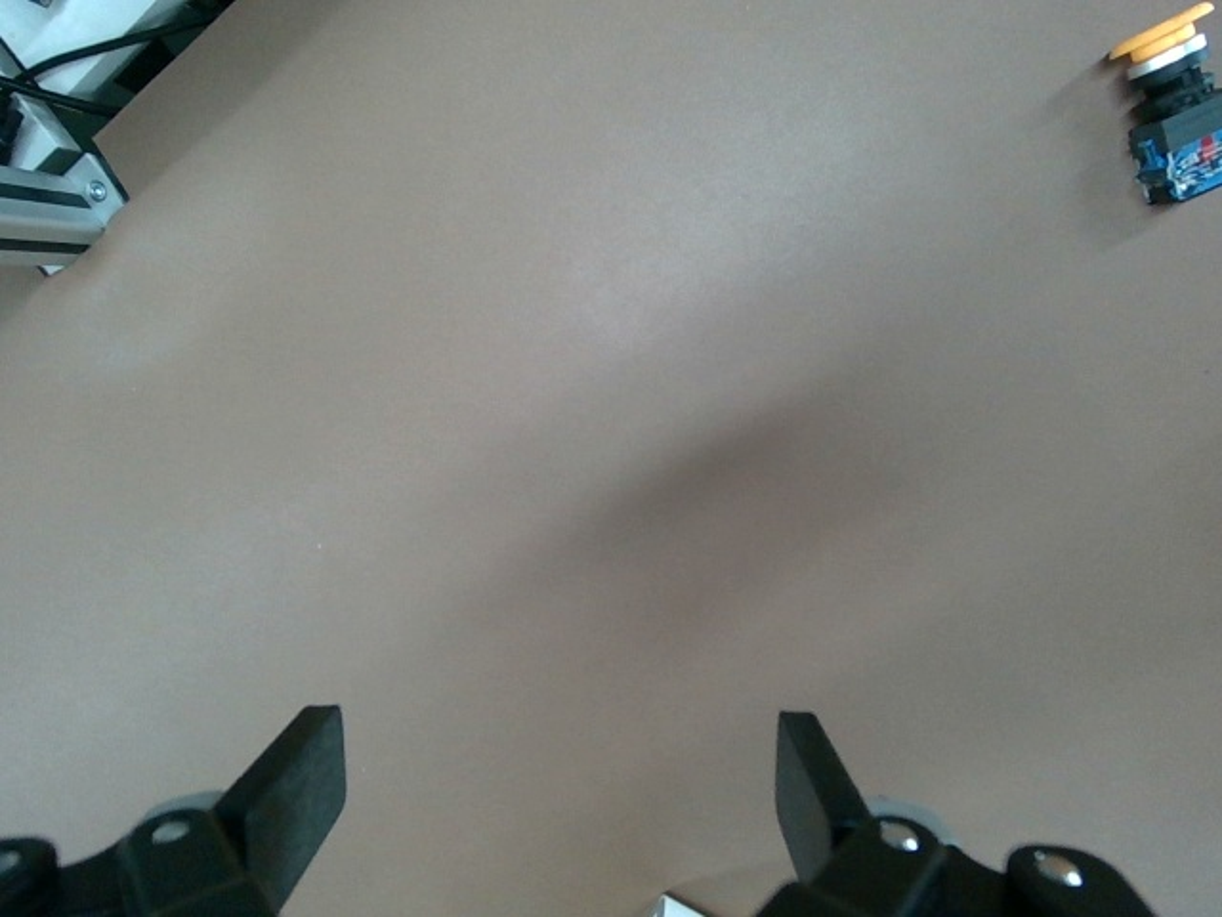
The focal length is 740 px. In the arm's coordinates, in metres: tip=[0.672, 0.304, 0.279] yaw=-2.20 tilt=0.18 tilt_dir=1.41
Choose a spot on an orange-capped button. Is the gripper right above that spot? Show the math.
Orange-capped button: at (1175, 106)
Going straight down, the gripper lands at: (669, 469)
Offset right in the image ≈ 0.237 m
Offset up in the image ≈ 0.184 m
Image right, in the arm's axes = (cos(yaw), sin(yaw)) = (cos(-2.20), sin(-2.20)) = (-0.589, -0.808)
Image up, in the arm's axes = (-sin(yaw), cos(yaw)) = (0.808, -0.589)
Move = offset right × image right + offset up × image up = 0.237 × (-0.589, -0.808) + 0.184 × (0.808, -0.589) = (0.009, -0.300) m
New position = tip + move = (0.672, 0.304) + (0.009, -0.300) = (0.681, 0.004) m
Distance to move = √(0.009² + (-0.300)²) = 0.300 m
Lined up (within 0.02 m)? 0.300 ≥ 0.02, so no
